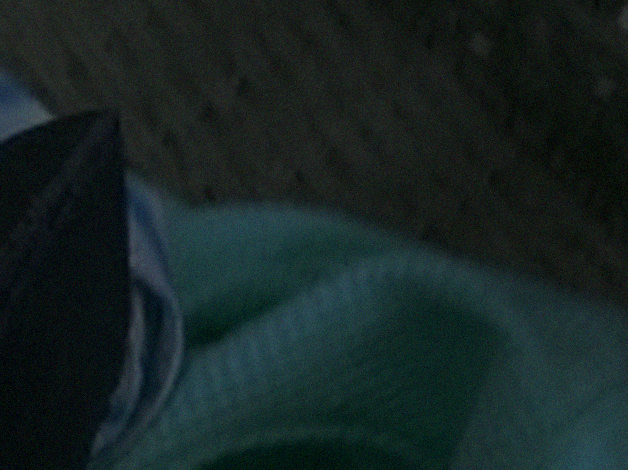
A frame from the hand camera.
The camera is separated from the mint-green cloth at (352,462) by 0.18 m.
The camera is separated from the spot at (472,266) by 0.20 m.
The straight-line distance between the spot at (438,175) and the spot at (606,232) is 0.03 m.
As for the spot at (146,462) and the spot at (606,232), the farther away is the spot at (606,232).
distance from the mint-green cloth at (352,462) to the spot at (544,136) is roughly 0.07 m
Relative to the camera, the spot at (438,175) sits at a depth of 0.21 m.
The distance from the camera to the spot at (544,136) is 0.20 m.
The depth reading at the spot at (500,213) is 0.21 m.
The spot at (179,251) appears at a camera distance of 0.18 m.
